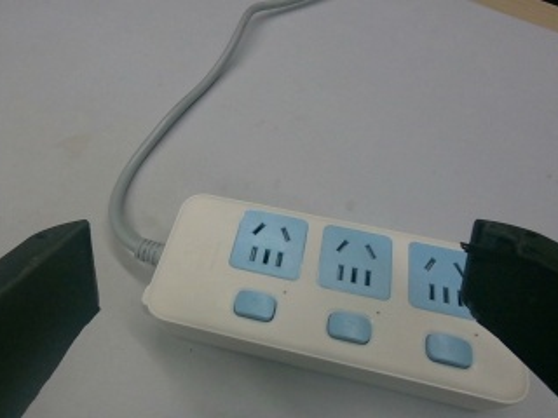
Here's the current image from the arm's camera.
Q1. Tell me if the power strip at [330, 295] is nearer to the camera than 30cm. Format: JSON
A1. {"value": true}

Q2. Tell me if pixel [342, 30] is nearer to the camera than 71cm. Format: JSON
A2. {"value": true}

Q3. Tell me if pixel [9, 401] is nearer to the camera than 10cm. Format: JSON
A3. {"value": true}

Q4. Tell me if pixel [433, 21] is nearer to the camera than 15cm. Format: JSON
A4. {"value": false}

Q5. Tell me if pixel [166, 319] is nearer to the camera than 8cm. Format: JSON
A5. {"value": false}

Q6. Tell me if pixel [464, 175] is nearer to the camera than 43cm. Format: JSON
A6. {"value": true}

